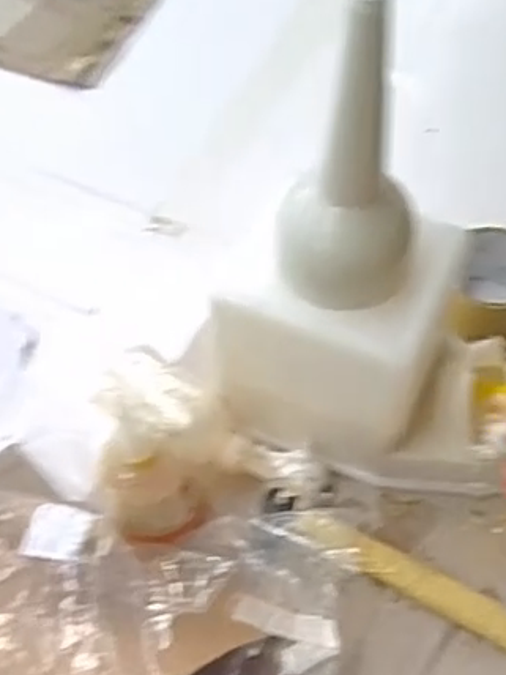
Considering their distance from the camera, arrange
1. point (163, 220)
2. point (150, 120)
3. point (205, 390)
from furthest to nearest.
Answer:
1. point (150, 120)
2. point (163, 220)
3. point (205, 390)

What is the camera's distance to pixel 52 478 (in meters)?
0.677

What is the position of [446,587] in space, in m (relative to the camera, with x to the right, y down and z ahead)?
(0.138, 0.177, 0.610)

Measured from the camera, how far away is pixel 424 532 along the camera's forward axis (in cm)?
65.7

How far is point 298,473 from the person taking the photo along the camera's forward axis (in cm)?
65.3

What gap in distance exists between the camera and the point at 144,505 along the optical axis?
2.018 feet

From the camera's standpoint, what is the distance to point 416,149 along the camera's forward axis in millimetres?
947

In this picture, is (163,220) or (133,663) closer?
(133,663)

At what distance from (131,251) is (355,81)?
36.8cm

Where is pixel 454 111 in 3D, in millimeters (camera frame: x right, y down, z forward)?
(212, -231, 969)

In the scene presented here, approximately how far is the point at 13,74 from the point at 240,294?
35.9 cm

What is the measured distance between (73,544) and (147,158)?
1.410 ft

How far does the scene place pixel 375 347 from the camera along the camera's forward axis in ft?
1.896

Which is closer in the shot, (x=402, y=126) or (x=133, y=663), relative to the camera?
(x=133, y=663)

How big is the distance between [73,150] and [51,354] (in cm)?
23.4

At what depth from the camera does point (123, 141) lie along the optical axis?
909 mm

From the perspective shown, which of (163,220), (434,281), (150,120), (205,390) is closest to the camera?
(434,281)

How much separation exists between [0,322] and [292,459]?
28.6 centimetres

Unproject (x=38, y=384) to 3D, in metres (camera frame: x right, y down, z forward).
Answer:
(-0.177, 0.041, 0.748)

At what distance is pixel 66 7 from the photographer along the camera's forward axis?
3.350 ft

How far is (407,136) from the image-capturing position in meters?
0.960

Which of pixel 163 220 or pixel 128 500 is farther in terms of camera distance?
pixel 163 220

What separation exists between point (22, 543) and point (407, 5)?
76.0 cm
